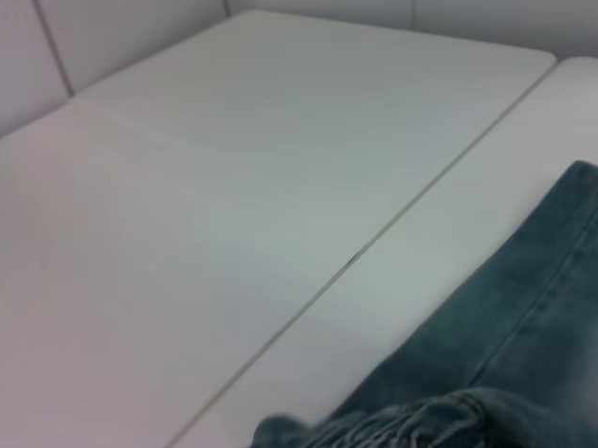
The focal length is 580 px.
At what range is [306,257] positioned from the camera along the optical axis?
0.526m

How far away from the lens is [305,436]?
38.4cm

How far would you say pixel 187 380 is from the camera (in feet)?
1.438

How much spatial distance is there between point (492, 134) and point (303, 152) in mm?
209

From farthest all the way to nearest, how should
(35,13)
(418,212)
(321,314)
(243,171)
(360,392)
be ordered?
(35,13)
(243,171)
(418,212)
(321,314)
(360,392)

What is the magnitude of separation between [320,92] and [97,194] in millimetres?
321

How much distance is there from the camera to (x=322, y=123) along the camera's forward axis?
0.714 metres

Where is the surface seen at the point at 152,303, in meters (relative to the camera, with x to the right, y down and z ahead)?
(-0.129, 0.070, 0.508)

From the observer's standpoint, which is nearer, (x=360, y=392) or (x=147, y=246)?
(x=360, y=392)

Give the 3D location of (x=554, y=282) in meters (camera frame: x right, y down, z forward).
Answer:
(0.198, 0.046, 0.452)

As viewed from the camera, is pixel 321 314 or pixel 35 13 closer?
pixel 321 314

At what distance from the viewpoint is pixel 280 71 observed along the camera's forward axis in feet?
2.804

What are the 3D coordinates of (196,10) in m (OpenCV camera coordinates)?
(-0.179, -0.373, 1.018)

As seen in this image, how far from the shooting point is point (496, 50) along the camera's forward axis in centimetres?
80.0

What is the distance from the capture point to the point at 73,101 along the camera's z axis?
34.49 inches

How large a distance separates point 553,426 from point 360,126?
425 mm

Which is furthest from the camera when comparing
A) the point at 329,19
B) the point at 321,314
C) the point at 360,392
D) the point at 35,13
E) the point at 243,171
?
the point at 329,19

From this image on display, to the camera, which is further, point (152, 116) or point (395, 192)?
point (152, 116)

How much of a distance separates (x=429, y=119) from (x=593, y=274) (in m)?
0.290

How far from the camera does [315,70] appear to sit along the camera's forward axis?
2.756 ft

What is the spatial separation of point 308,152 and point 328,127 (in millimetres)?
58

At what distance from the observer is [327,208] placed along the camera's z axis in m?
0.578

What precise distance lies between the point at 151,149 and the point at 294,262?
0.304m
